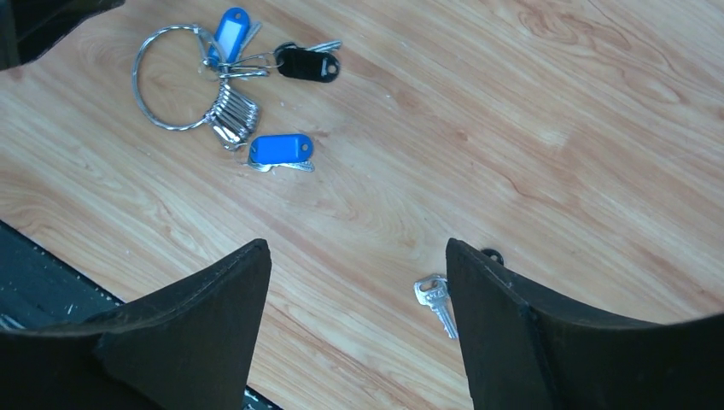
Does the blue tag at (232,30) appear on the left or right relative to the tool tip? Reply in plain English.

The lateral correction needed for the blue tag at (232,30) is to the left.

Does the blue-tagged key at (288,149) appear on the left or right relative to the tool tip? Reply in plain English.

The lateral correction needed for the blue-tagged key at (288,149) is to the left.

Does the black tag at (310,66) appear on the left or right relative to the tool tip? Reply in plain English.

The lateral correction needed for the black tag at (310,66) is to the left.

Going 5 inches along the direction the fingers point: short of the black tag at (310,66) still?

Yes.

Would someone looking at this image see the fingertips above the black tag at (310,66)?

No.

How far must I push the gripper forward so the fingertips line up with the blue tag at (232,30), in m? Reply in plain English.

Only counting the approach direction, the blue tag at (232,30) is forward of the fingertip plane by 0.202 metres.

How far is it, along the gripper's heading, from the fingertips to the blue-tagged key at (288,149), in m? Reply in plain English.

The gripper's remaining advance to be level with the blue-tagged key at (288,149) is 0.131 metres.

